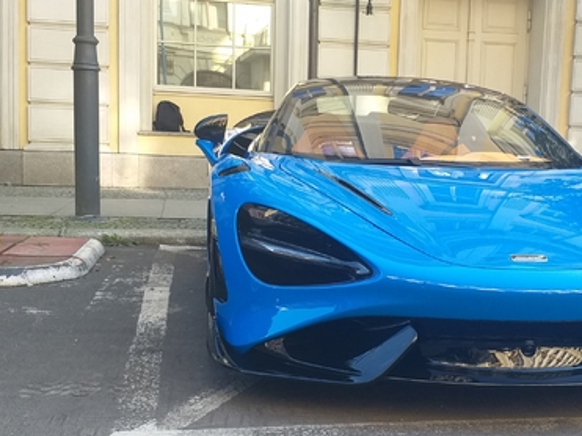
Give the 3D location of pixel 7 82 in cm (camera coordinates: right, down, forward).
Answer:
(-310, -149, 1006)

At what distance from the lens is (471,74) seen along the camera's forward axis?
1112cm

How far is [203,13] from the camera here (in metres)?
10.7

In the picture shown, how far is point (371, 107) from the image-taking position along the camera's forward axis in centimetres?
455

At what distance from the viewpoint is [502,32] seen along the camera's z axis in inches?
436

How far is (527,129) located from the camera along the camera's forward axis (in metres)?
4.54

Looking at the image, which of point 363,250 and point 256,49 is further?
point 256,49

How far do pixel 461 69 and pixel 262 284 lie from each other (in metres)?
8.41

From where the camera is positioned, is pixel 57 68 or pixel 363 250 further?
pixel 57 68

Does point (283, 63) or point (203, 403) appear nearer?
point (203, 403)

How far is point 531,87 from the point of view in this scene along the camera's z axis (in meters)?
11.1

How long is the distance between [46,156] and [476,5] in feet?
17.9

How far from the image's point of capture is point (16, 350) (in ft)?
14.0

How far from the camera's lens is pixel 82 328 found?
4.65 m

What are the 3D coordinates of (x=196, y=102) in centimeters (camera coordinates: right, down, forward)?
(-111, -137, 1067)

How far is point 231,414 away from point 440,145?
171 cm

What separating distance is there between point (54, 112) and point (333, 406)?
295 inches

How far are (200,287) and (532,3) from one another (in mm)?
7199

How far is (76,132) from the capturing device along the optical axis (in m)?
7.35

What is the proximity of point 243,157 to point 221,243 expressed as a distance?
826 millimetres

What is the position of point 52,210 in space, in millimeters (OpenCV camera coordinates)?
(-2103, -63, 8096)

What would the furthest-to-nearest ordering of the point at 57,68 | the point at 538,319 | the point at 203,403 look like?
the point at 57,68 > the point at 203,403 > the point at 538,319

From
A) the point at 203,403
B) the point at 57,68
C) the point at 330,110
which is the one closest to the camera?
the point at 203,403
